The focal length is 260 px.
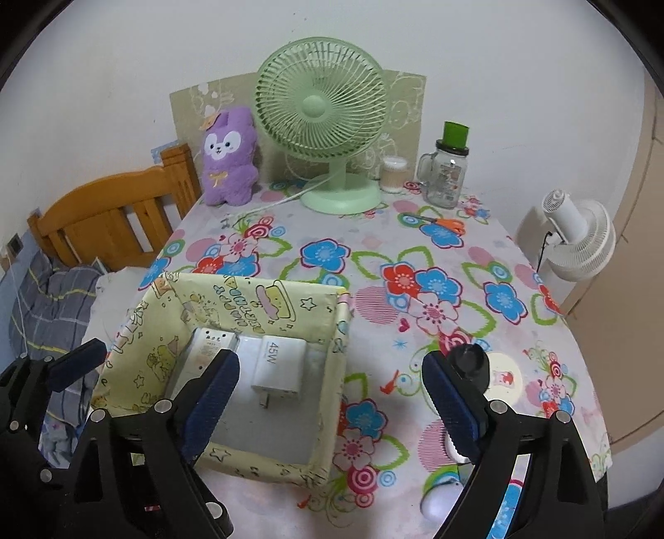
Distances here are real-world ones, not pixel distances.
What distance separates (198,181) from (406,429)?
0.683 m

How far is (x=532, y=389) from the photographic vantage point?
21.8 centimetres

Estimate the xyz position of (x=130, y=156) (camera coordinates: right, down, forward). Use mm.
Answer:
(-551, -353, 478)

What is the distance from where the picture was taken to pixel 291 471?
114 mm

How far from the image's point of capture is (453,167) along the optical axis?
17.01 inches

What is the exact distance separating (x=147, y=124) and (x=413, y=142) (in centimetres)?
67.8

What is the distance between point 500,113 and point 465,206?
29.8cm

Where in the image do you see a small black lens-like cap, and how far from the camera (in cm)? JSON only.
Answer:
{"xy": [471, 365], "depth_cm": 23.6}

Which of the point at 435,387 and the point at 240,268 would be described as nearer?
the point at 435,387

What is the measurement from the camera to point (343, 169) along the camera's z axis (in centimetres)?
47.4

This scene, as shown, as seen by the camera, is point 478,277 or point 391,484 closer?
point 391,484

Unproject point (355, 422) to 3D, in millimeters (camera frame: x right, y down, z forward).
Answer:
(24, 134, 220)

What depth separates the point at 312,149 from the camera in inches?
14.41

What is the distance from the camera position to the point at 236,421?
211mm

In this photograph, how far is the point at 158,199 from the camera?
57.4 cm

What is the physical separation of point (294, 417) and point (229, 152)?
1.605 ft

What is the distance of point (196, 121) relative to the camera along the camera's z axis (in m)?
0.457

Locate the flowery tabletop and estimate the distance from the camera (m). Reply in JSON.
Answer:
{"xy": [436, 257], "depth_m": 0.384}
